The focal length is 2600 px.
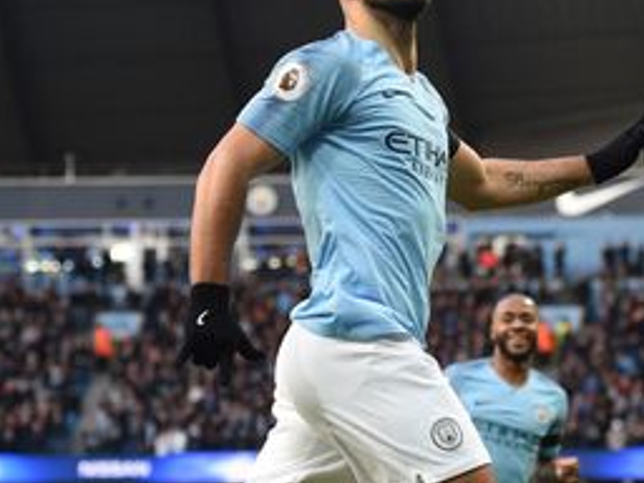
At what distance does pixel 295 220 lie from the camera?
197ft

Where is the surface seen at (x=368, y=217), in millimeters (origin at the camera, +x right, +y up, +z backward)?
(154, 79, -8624)

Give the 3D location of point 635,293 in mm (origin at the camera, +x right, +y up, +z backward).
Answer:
(6714, -1106, -55660)

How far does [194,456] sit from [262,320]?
4.59m

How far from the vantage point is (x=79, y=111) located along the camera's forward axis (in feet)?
214

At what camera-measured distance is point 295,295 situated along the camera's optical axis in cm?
5585

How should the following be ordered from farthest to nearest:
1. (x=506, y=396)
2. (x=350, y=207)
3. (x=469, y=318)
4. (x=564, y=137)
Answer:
(x=564, y=137) > (x=469, y=318) > (x=506, y=396) > (x=350, y=207)

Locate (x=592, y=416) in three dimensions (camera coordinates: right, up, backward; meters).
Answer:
(5.35, -3.46, -51.40)

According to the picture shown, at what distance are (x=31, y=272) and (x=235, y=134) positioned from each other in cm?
5185

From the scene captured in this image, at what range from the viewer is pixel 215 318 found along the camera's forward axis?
26.5ft

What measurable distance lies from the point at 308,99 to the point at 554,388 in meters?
7.35

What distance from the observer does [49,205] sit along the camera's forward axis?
202 feet

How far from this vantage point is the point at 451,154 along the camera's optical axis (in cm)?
949

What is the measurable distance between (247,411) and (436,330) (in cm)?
442

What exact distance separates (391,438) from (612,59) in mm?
54921

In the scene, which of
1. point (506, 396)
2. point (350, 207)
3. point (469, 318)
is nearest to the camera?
point (350, 207)

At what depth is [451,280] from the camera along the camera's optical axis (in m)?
57.5

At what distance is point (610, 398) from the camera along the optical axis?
5182 cm

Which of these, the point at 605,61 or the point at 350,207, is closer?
the point at 350,207

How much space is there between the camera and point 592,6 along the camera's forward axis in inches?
2411

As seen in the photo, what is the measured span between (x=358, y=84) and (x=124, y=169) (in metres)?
58.1

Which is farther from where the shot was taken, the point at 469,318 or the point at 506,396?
the point at 469,318
